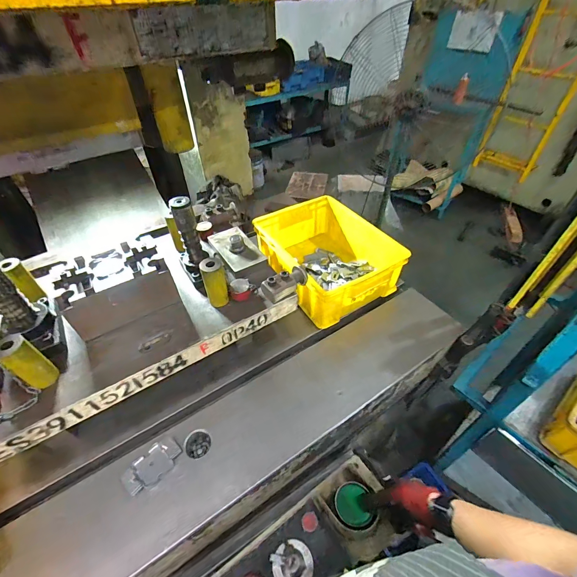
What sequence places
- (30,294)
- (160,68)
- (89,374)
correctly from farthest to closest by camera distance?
(30,294) > (89,374) > (160,68)

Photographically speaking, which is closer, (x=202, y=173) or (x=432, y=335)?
(x=432, y=335)

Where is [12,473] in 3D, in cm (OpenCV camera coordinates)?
(-48.0, 32.2, 52.8)

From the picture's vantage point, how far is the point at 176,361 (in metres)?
0.539

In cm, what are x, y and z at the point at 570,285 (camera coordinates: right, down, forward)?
(90.6, -1.0, 97.7)

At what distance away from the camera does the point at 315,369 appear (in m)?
0.675

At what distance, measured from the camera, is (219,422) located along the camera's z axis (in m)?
0.573

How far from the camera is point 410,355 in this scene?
0.707m

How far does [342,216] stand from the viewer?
34.33 inches

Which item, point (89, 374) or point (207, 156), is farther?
point (207, 156)

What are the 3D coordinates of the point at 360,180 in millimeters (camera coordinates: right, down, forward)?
(500, -744, 2101)

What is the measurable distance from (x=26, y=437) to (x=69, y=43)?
0.519m

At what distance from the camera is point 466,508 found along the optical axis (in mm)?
448

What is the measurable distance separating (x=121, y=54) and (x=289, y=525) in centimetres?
74.2

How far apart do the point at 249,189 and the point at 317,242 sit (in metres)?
0.316

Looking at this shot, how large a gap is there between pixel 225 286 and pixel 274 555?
1.565ft

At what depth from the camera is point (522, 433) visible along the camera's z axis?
0.807m

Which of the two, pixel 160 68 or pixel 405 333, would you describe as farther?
pixel 405 333

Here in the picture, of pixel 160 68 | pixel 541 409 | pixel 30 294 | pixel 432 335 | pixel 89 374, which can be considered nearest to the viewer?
pixel 160 68

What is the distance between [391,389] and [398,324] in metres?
0.165

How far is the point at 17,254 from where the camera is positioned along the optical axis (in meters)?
1.699

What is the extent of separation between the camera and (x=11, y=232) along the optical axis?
167.2cm

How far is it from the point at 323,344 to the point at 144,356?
37.6cm
